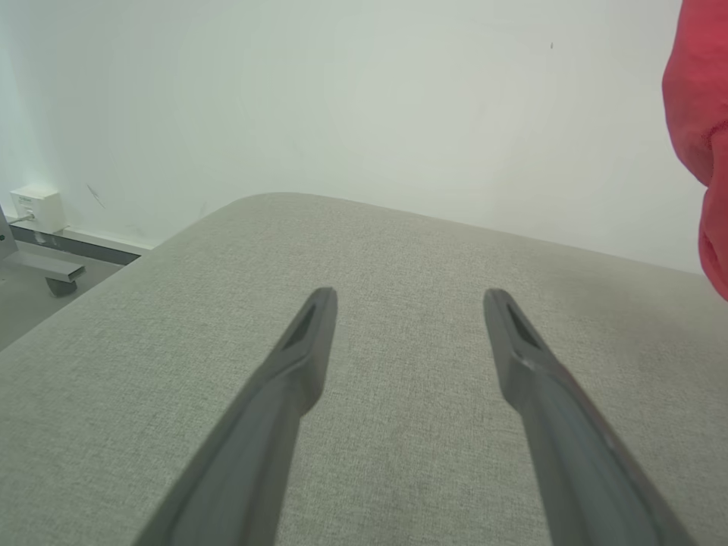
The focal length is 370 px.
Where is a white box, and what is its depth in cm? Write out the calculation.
Pixel: (34, 198)
Edge pixels: (33, 185), (44, 232)
Apparent size = sqrt((44 - 33)^2 + (232 - 185)^2) = 48 px
True size: about 10.8 cm
Depth = focal length * true size / apparent size = 370 * 10.8 / 48 = 83.3 cm
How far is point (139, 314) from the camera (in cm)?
28.0
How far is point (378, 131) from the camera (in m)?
0.642
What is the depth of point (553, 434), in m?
0.068
